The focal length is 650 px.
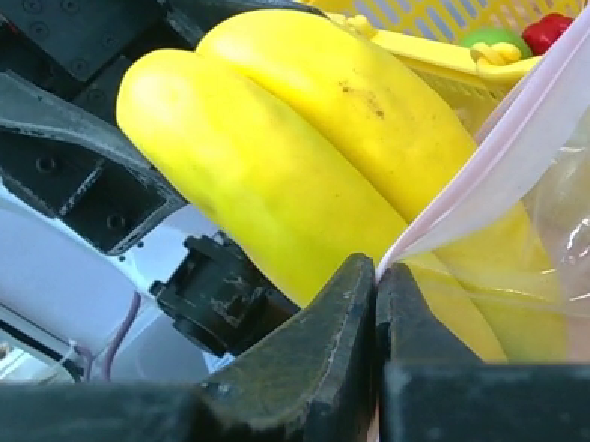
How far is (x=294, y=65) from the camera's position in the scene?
0.556ft

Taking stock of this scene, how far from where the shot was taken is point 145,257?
543mm

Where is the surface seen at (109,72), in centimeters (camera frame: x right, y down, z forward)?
(-6.7, -5.5, 25.1)

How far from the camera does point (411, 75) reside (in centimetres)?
17.9

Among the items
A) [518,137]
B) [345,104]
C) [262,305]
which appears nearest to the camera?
[518,137]

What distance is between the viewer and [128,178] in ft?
0.724

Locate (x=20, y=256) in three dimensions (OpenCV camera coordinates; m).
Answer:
(-0.323, 0.041, 0.839)

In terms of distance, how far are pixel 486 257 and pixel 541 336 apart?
0.028 metres

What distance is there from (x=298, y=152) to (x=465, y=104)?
195 millimetres

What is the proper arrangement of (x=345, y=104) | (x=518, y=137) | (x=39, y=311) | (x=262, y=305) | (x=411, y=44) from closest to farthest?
1. (x=518, y=137)
2. (x=345, y=104)
3. (x=411, y=44)
4. (x=262, y=305)
5. (x=39, y=311)

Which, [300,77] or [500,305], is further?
[300,77]

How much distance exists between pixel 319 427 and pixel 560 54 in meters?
0.125

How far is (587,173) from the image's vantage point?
158 millimetres

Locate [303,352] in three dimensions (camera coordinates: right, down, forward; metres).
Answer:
(0.002, 0.018, 0.093)

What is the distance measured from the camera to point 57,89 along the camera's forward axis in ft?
0.835

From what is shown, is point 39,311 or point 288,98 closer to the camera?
point 288,98

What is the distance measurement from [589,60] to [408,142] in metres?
0.050

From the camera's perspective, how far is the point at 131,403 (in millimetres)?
35

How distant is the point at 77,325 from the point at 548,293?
2.698ft

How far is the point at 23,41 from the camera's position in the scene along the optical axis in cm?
24.9

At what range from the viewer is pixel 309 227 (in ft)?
0.506

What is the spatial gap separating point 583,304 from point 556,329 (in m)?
0.011

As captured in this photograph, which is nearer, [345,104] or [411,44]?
[345,104]
